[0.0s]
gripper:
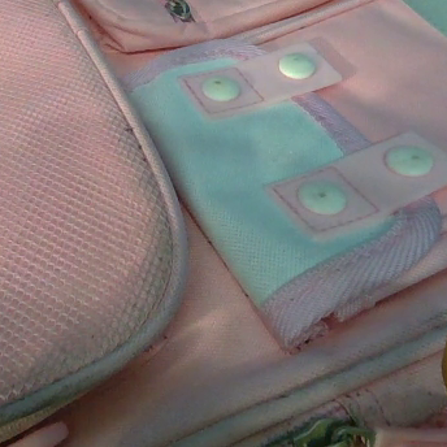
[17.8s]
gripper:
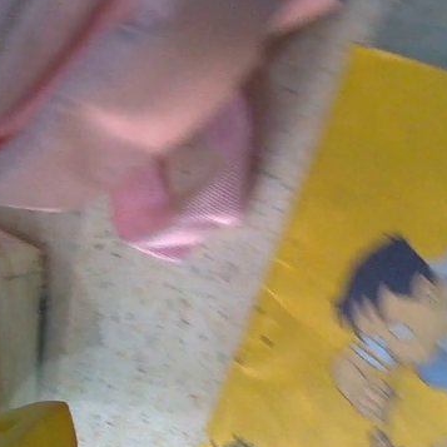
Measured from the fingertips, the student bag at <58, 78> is 10.7 centimetres away.
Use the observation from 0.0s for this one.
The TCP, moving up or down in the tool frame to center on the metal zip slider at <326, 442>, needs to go 2.6 centimetres down.
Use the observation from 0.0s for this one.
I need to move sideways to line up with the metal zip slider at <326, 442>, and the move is 2.8 centimetres to the right.
